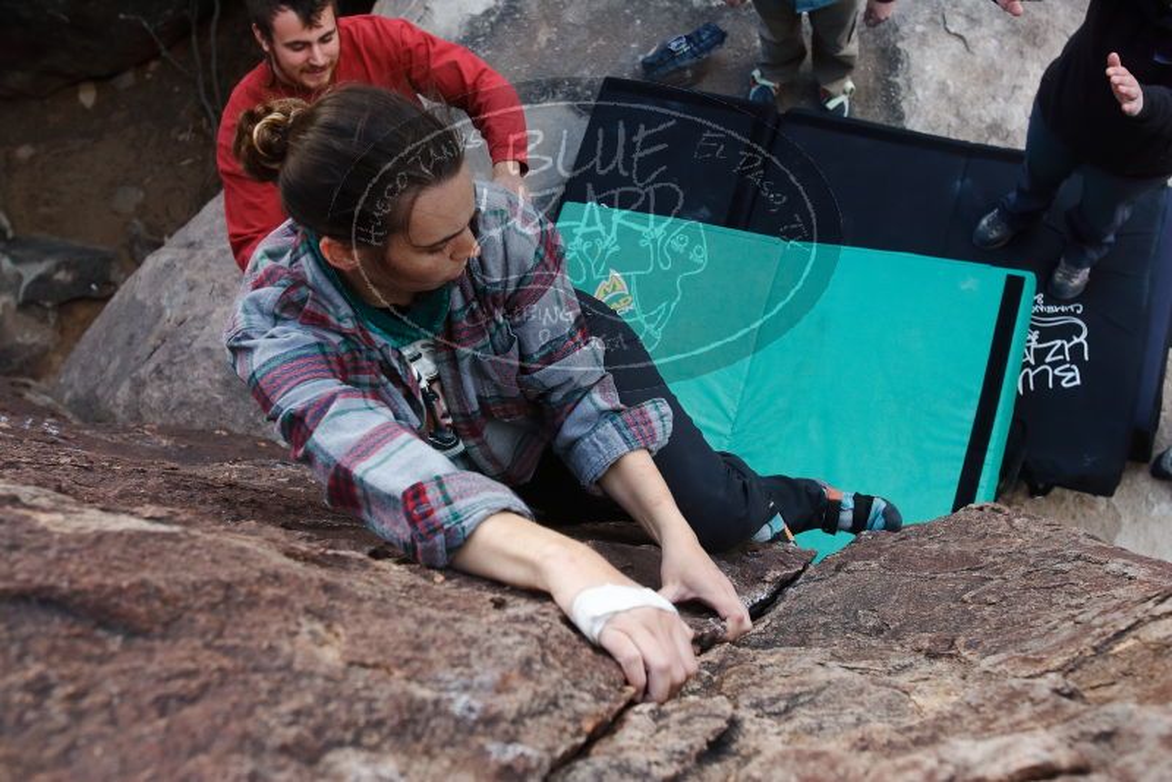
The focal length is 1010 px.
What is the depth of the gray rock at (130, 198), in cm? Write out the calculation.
Endpoints: (111, 199), (143, 199)
Real size: about 15.2 cm
Apparent size = 143 - 111 = 32 px
Distance from the camera = focal length * real size / apparent size = 1010 * 15.2 / 32 = 479.8 cm
